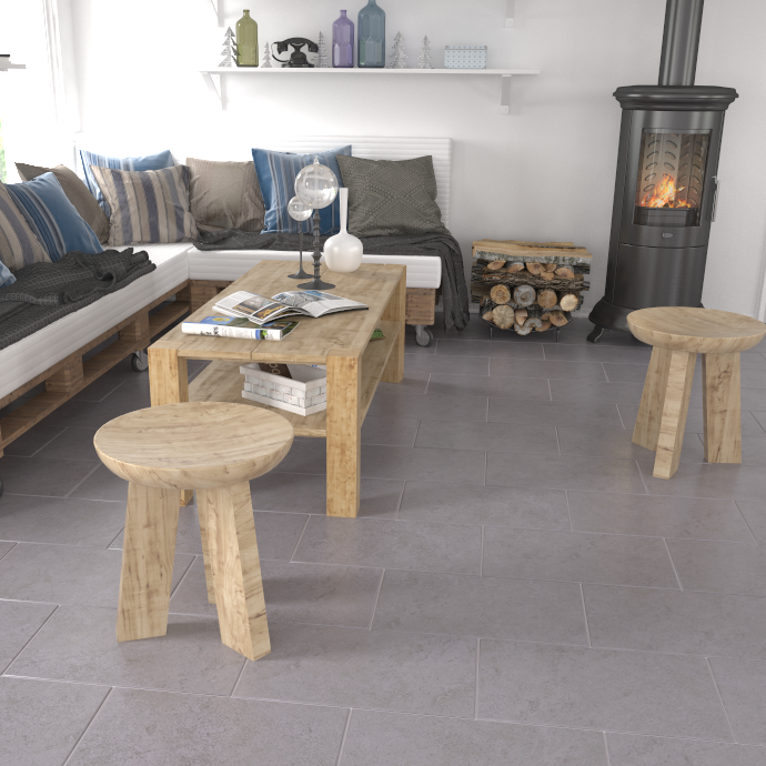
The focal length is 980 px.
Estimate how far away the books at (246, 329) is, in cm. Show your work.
Edges: (182, 323), (290, 332)
Real span ≈ 32.9 cm
Span in pixels = √((290 - 182)² + (332 - 323)²) = 108 px
Depth = focal length · real span / span in pixels = 980 · 32.9 / 108 = 298.5 cm
